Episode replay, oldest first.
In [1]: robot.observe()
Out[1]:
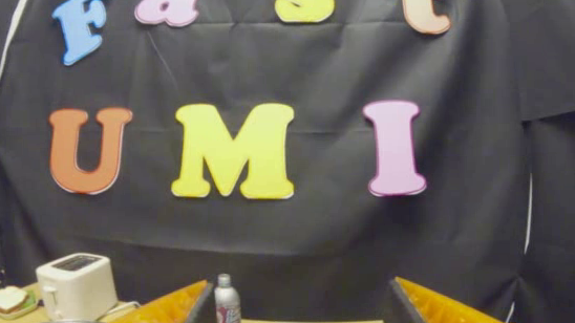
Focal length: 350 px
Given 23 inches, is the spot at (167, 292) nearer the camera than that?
No.
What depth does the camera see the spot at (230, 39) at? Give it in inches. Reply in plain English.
41 inches, roughly.
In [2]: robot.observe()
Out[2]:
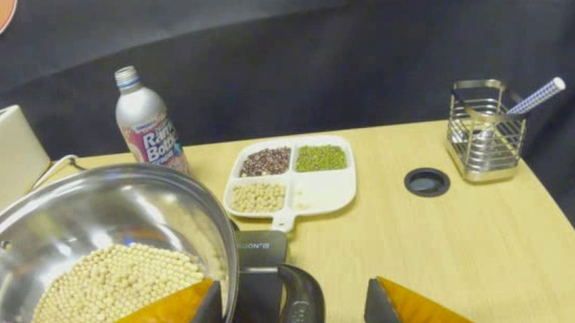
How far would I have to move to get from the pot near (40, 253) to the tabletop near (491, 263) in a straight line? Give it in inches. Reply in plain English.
The distance is about 17 inches.
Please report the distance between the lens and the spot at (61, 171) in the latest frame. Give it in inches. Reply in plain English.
Maybe 23 inches.
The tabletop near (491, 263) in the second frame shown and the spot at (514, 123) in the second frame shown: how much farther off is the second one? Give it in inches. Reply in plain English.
The spot at (514, 123) in the second frame shown sits 2 inches further back.
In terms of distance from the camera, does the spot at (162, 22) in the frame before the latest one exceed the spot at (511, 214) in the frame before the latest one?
Yes.
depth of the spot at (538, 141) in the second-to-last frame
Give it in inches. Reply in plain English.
It's roughly 32 inches from the lens.
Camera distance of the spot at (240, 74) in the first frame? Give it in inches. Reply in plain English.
Maybe 40 inches.
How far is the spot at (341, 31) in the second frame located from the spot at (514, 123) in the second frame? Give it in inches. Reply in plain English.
About 14 inches, straight-line.
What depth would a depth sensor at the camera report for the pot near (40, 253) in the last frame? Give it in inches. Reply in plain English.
10 inches from the camera.
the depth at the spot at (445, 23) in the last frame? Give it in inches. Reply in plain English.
Roughly 20 inches.
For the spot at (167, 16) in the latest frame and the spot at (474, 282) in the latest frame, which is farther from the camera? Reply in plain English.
The spot at (167, 16) in the latest frame is farther.
